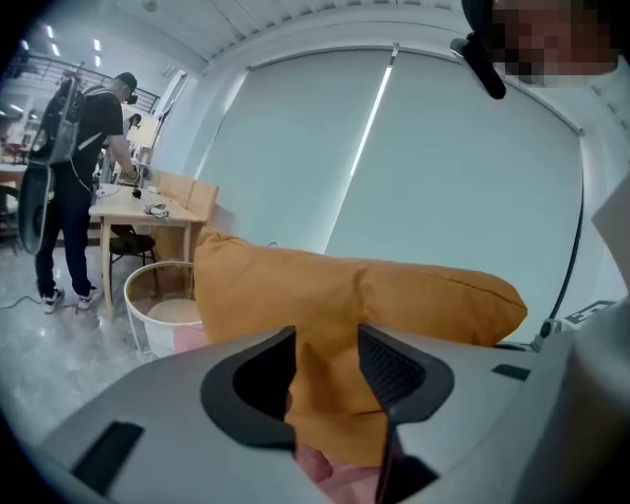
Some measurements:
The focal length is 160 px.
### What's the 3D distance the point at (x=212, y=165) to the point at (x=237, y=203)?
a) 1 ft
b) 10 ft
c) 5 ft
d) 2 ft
d

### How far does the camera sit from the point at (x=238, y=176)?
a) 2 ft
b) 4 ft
b

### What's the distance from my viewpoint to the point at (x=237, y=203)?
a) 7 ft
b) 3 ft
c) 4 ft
c

